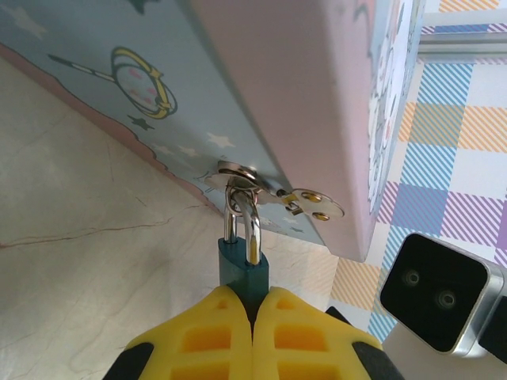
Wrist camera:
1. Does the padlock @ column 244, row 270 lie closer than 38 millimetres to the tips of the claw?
Yes
